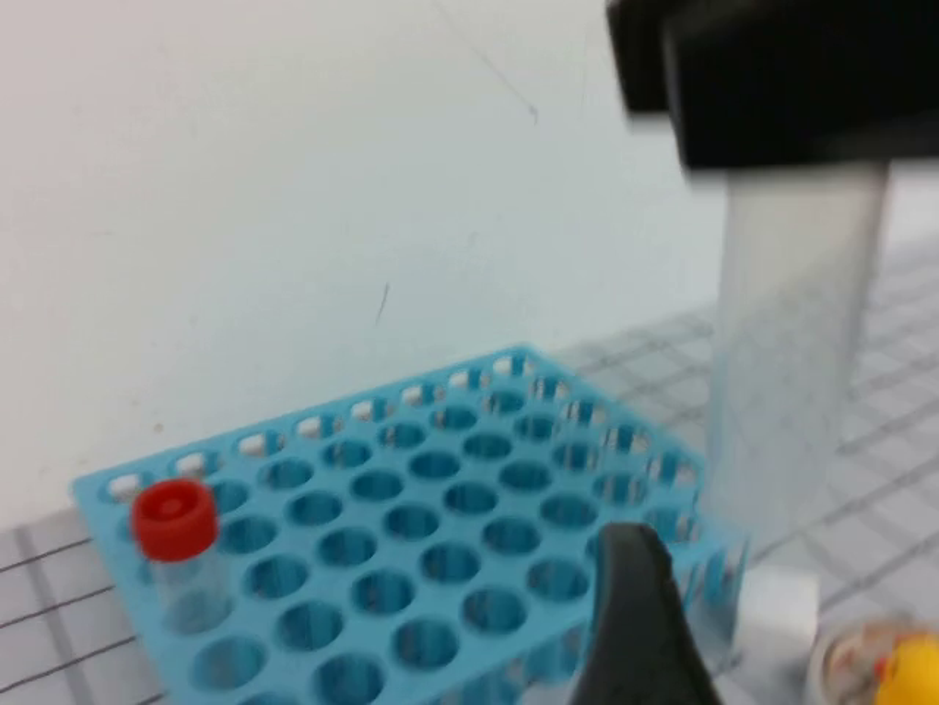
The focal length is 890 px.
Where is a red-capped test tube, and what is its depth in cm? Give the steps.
Position in the image: (173, 520)
Endpoints: (164, 481), (199, 631)
Span in pixels = √((199 - 164)² + (631 - 481)²) = 154 px
Real span ≈ 6.0 cm
Depth = focal length × real span / span in pixels = 890 × 6.0 / 154 = 34.7 cm
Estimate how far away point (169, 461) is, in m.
0.47
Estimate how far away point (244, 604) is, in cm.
36.4
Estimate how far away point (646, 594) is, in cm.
9.3
